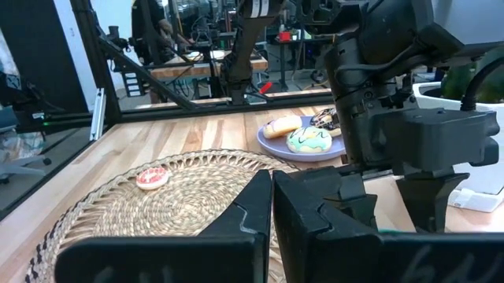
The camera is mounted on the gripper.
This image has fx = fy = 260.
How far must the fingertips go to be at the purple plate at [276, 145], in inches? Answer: That's about 15.9 in.
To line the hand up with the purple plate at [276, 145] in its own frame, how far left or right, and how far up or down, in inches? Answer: The gripper should go 1.5 in right and 5.1 in down.
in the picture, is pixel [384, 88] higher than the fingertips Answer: Yes.
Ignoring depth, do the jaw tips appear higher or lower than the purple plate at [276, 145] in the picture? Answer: In the picture, the jaw tips appear lower than the purple plate at [276, 145].
